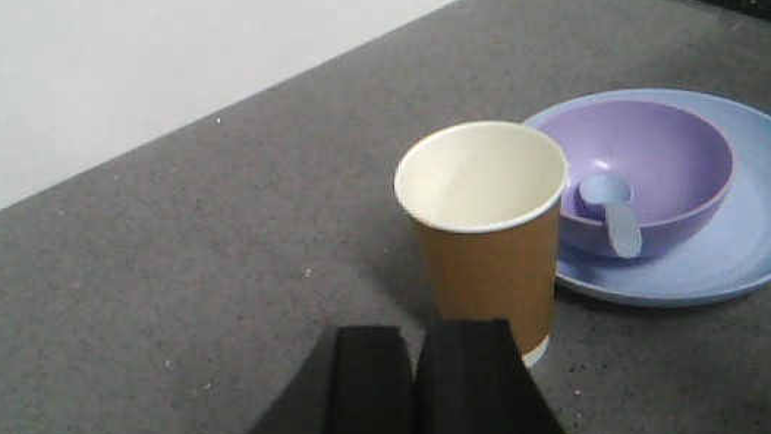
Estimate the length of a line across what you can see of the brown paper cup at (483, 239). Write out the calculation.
Actual span ≈ 7.6 cm
Edge pixels: (415, 232), (558, 248)
Span in the image = √((558 − 415)² + (248 − 232)²) = 144 px
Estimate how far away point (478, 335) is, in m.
0.110
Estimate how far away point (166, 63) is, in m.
0.669
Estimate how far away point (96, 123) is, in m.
0.657
